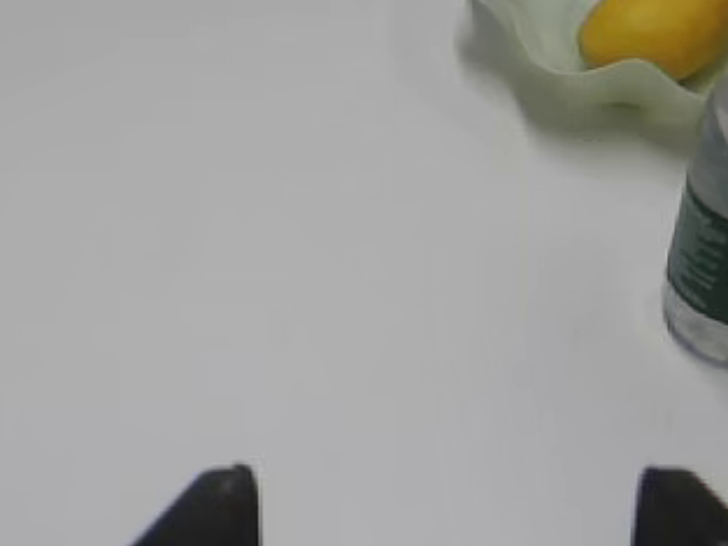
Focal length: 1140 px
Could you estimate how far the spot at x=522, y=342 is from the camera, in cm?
43.9 cm
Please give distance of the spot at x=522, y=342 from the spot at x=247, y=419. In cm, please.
10.8 cm
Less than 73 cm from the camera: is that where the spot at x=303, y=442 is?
yes
